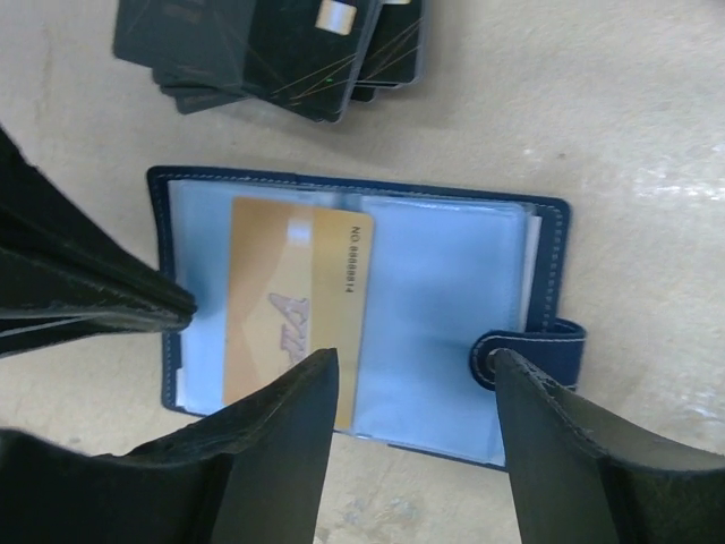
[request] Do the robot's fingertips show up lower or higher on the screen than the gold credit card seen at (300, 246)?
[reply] lower
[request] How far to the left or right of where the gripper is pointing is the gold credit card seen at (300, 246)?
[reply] left: 4.1cm
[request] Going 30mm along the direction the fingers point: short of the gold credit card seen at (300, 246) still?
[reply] yes
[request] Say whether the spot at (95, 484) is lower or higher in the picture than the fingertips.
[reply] lower
